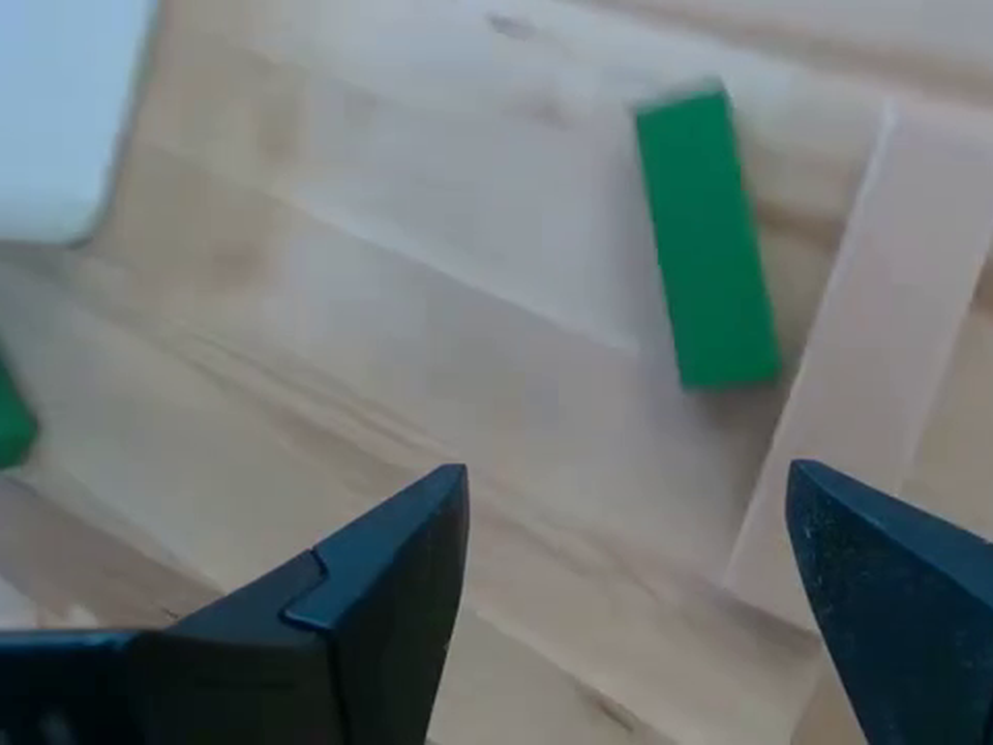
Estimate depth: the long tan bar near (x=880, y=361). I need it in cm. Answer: Roughly 15.4 centimeters.
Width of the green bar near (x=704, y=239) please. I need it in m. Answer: Roughly 0.024 meters.
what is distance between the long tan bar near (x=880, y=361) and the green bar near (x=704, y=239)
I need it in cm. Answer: Roughly 5.1 centimeters.
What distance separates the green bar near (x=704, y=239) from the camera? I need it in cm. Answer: Roughly 16.9 centimeters.
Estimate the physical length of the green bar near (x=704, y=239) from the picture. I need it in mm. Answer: Roughly 75 millimeters.
